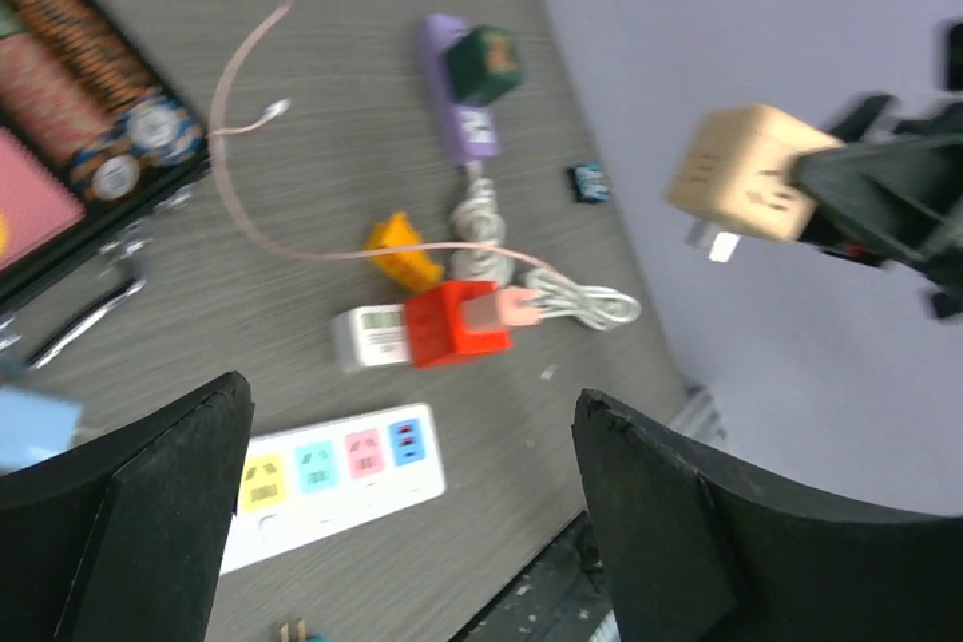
Which direction would be a mistaken instruction for sliding from the white power strip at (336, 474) over to the cube at (730, 186) in this image, left or right?
a. left
b. right
a
Which side of the white power strip, right or left in the camera view, faces away from the cube at (730, 186)?
a. left
b. right
a
